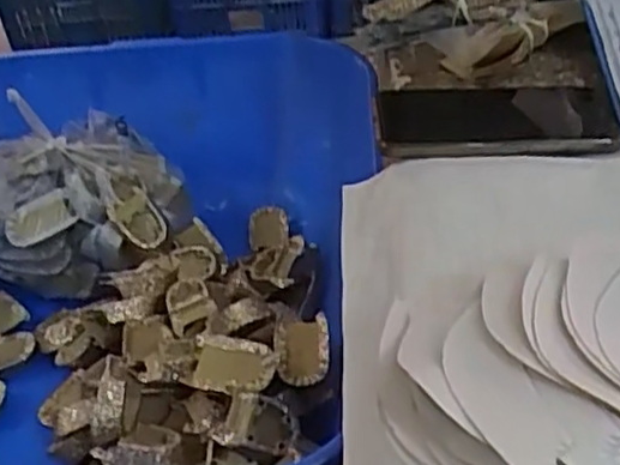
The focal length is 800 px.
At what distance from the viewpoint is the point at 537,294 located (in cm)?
36.6

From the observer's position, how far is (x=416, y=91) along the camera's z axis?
24.13 inches

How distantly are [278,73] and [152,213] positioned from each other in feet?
0.81

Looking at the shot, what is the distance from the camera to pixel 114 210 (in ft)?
2.48

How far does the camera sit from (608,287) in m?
0.37

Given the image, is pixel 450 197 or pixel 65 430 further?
pixel 65 430

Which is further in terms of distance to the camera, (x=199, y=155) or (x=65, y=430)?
(x=199, y=155)

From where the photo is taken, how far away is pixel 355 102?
0.83m

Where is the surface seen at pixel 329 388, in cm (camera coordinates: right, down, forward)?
(1.5, 12.0, 61.6)

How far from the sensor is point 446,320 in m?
0.38

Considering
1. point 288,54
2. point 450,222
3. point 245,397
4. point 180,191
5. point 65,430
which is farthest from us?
point 288,54

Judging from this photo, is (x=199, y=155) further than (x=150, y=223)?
Yes

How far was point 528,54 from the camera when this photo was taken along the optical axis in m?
0.64

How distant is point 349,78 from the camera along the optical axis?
84.0 centimetres

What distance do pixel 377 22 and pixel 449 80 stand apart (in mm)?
82

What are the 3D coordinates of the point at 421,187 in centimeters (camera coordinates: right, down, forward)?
(7.4, -3.0, 52.6)

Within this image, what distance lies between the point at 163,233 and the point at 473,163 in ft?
1.13

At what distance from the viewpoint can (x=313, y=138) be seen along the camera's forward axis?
35.17 inches

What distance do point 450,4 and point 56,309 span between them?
1.583 feet

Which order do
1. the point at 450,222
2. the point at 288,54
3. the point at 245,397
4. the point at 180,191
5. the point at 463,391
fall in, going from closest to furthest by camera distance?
the point at 463,391
the point at 450,222
the point at 245,397
the point at 180,191
the point at 288,54

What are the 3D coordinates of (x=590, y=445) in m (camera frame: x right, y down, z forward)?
(0.106, 0.081, 0.300)

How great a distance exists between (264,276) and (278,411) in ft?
0.68
